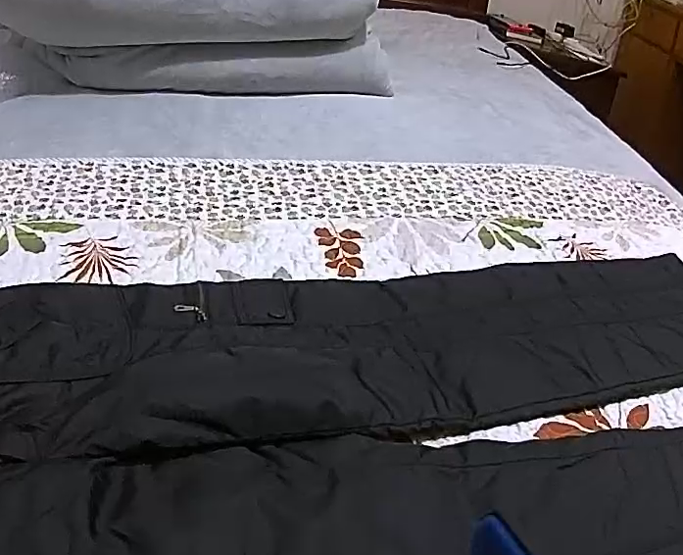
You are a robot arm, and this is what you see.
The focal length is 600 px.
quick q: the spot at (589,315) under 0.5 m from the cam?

no

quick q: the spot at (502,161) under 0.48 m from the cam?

no

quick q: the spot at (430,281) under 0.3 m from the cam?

no

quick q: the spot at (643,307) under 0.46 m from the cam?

no

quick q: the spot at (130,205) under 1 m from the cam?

yes

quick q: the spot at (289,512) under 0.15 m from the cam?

no

